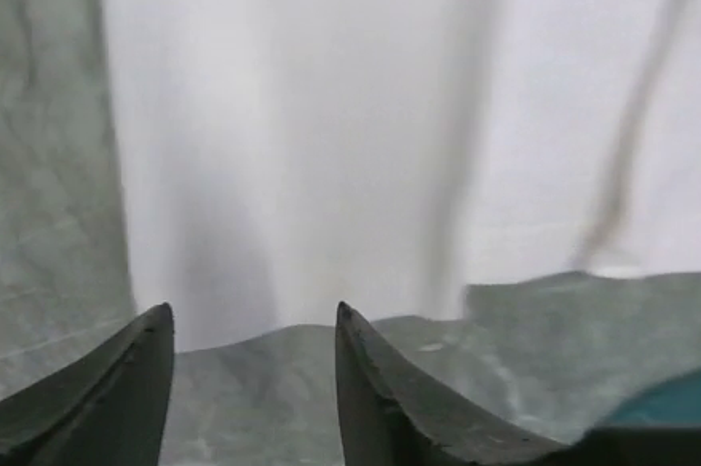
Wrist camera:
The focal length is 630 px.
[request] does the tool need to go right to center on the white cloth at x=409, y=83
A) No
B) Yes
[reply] B) Yes
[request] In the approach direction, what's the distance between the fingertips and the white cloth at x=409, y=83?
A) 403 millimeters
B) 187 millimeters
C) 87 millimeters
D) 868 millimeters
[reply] C) 87 millimeters
